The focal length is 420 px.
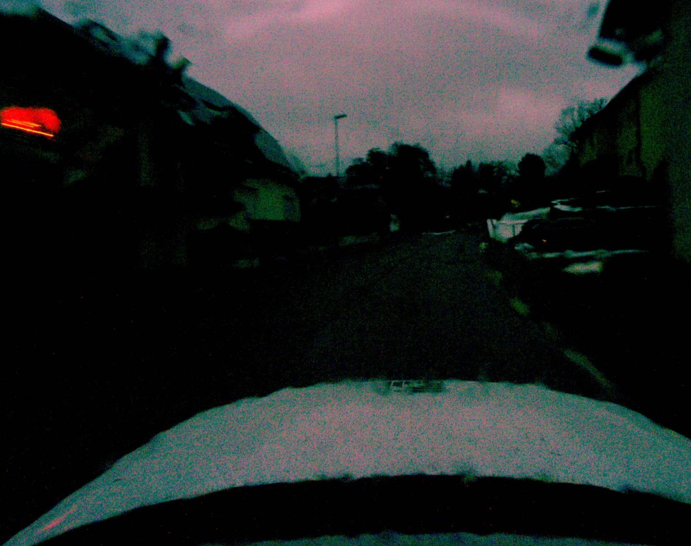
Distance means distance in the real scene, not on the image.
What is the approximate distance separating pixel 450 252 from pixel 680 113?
1194 centimetres

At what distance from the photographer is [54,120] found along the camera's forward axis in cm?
1145

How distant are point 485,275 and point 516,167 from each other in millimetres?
43695

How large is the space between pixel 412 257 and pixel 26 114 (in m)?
12.7

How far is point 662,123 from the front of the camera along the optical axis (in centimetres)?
804

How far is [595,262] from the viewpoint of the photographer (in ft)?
35.2

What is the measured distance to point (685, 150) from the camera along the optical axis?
7510mm

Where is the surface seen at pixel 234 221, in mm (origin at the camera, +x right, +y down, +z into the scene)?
(-4233, -2039, 16962)

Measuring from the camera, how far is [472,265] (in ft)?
45.3

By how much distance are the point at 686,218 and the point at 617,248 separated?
790 cm

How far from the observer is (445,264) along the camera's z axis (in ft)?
47.6

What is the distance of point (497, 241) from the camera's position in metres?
24.0

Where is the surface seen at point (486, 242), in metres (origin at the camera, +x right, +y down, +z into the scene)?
(8.57, -1.77, 24.08)

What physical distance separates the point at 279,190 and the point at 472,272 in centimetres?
1451

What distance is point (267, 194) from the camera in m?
22.3

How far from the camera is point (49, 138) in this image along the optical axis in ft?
38.0

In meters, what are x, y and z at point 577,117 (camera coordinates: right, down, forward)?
(5.02, -3.29, 8.07)

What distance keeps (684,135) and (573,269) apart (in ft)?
14.0
